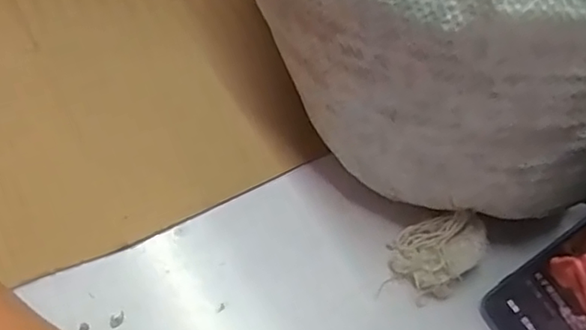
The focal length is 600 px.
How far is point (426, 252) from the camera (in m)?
0.283
